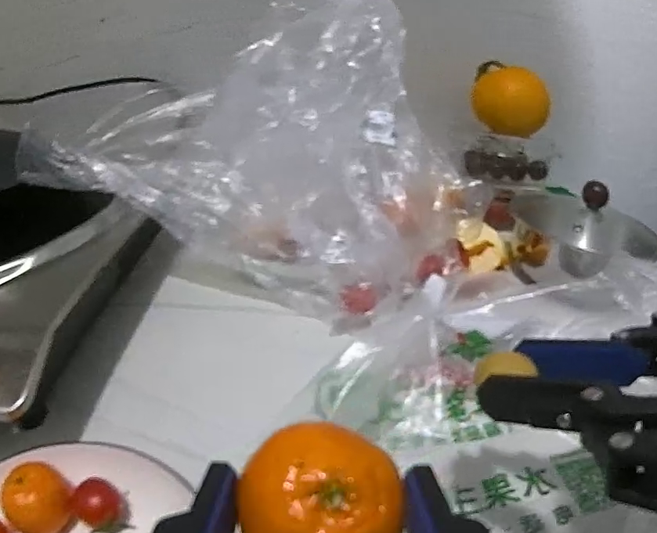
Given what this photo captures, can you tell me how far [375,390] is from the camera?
0.916 feet

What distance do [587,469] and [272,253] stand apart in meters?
0.288

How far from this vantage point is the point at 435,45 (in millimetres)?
602

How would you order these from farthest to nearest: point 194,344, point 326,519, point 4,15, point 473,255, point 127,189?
point 4,15
point 473,255
point 127,189
point 194,344
point 326,519

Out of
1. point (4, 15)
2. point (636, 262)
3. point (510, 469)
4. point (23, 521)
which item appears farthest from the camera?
point (4, 15)

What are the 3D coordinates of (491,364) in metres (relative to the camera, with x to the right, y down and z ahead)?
(0.065, 0.037, 0.179)

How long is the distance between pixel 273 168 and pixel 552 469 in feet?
0.914

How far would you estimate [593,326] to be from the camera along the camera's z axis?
27.9 centimetres

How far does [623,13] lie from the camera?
0.579 meters

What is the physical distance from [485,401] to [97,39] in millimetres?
645

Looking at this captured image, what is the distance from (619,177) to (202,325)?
2.313ft

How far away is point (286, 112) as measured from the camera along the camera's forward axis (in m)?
0.333

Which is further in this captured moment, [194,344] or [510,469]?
[194,344]

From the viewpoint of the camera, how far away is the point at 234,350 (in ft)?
1.158

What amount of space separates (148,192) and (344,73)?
0.192 m

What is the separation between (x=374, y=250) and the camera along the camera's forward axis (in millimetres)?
371

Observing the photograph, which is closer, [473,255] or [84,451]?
[84,451]

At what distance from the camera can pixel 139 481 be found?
21.2 centimetres

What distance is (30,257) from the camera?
1.000 ft

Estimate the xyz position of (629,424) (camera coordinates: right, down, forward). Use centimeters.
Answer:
(8.8, 4.1, 11.4)

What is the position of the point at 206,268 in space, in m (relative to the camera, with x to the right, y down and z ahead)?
(-0.123, 0.000, 0.475)

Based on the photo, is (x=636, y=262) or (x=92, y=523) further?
(x=636, y=262)

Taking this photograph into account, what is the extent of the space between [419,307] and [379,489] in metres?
0.214
